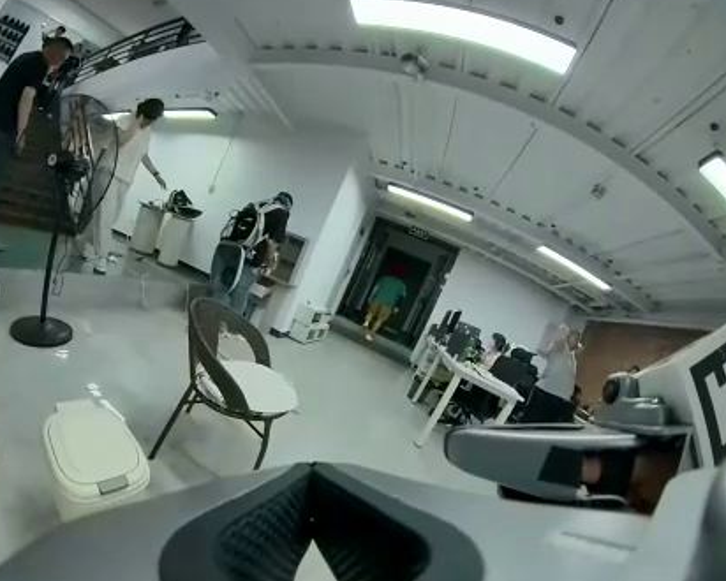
Between the spot at (511, 382) and the spot at (312, 238), the one lying at greater depth is the spot at (312, 238).
The spot at (256, 389) sits 0.93 m from the camera.
The nearer to the camera, of the spot at (122, 360) and the spot at (166, 176), is the spot at (122, 360).
Given the spot at (275, 328) and the spot at (228, 356), the farther one from the lens is the spot at (275, 328).
The segment joining the spot at (228, 356) and the spot at (166, 176) has a length of 3.56 m.
